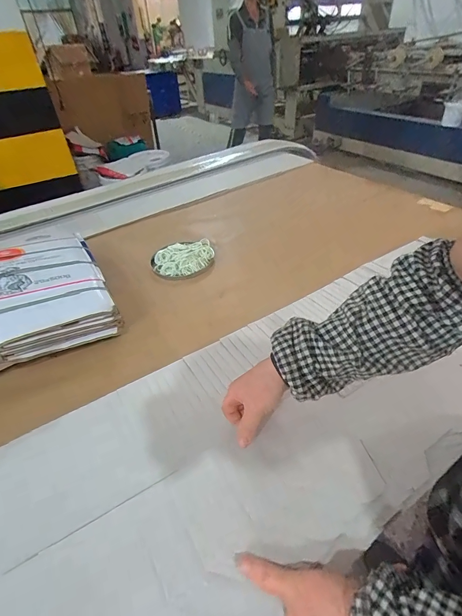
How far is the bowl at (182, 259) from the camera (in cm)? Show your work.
Edges: (150, 265), (215, 255)
Real size ≈ 17.3 cm
Size in the image = √((215 - 150)² + (265 - 255)²) = 66 px
Focal length ≈ 320 px
Distance = focal length · real size / size in the image = 320 · 17.3 / 66 = 83.9 cm
